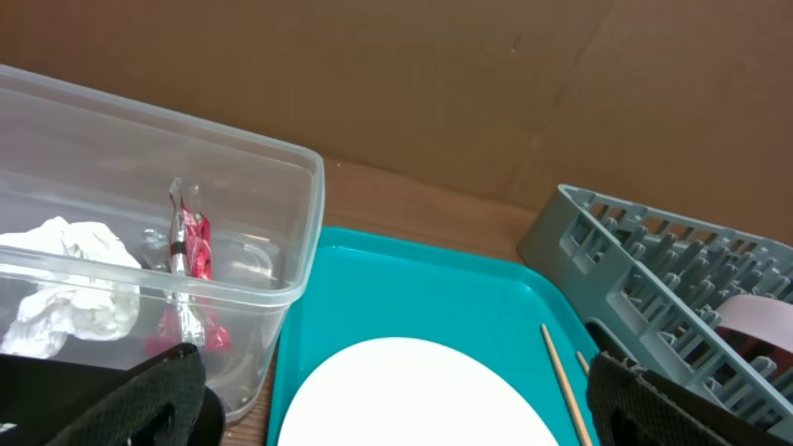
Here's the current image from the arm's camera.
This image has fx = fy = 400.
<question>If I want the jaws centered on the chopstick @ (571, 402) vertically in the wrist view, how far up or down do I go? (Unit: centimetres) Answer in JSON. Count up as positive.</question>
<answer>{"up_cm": -20.8}</answer>
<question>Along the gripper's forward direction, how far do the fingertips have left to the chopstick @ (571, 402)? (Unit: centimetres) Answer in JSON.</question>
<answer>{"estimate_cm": 16.4}</answer>
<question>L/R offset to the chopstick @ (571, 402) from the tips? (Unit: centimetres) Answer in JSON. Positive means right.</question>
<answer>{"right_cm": 14.6}</answer>
